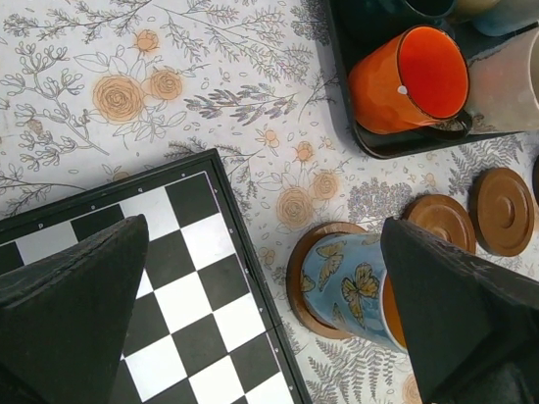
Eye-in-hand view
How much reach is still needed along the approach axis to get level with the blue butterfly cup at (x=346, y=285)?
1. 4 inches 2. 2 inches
2
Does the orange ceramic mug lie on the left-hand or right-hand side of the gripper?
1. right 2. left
1
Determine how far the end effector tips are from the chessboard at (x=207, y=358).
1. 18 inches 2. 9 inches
2
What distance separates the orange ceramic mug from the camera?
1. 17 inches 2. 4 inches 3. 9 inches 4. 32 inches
1
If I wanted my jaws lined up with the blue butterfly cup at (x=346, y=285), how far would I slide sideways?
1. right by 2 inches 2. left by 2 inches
1
